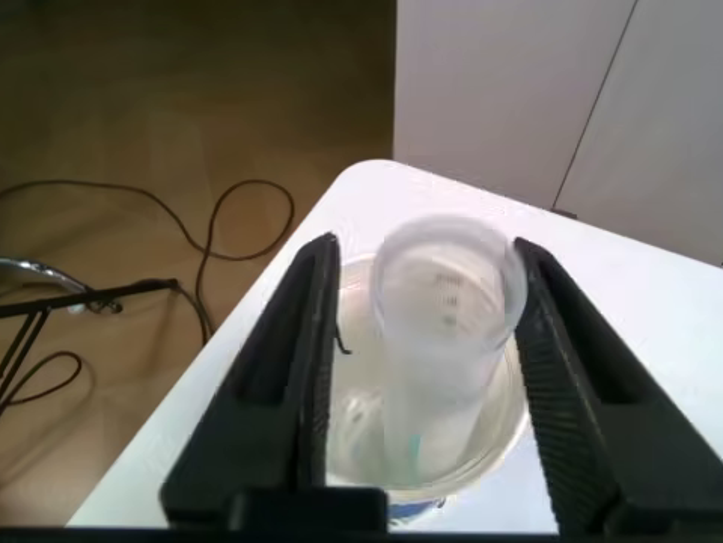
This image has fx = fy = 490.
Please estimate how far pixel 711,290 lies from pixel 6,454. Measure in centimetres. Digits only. 121.1
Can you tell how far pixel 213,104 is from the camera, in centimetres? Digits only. 164.8
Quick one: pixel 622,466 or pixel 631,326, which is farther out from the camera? pixel 631,326
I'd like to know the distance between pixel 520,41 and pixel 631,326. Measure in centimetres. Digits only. 75.7
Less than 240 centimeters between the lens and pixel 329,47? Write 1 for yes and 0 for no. 1
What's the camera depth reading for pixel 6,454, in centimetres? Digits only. 98.6
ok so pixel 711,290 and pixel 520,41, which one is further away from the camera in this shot pixel 520,41
